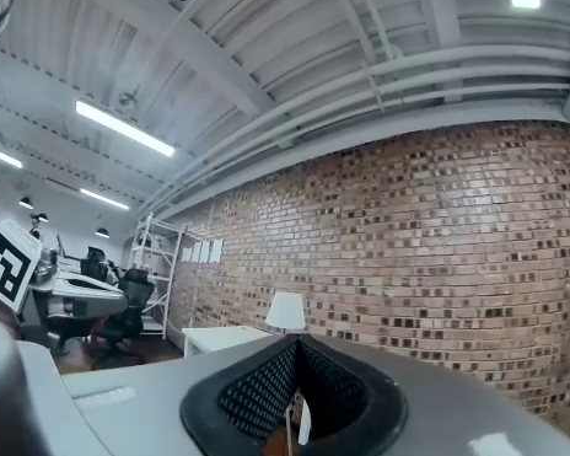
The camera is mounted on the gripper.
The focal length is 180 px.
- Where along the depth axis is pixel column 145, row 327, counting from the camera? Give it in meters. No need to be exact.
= 2.36
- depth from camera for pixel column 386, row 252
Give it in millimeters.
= 1076
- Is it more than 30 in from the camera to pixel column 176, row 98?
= Yes
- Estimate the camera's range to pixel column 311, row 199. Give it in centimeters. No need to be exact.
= 159
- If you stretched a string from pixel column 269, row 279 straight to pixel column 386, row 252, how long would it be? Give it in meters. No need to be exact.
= 0.98
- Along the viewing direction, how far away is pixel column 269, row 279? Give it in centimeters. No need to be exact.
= 158
